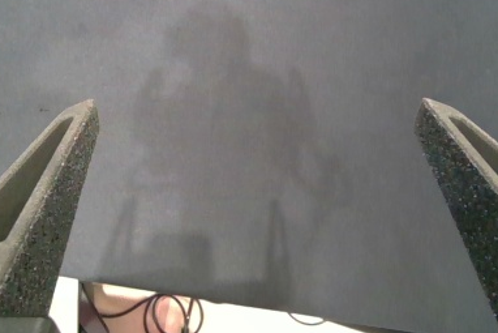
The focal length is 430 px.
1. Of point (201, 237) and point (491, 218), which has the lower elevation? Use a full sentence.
Of point (201, 237) and point (491, 218), point (201, 237) is lower.
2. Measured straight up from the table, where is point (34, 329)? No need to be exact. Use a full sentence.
Relative to the table, the height of point (34, 329) is 23 cm.
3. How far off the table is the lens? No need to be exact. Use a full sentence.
The lens's height over the table is 30 cm.
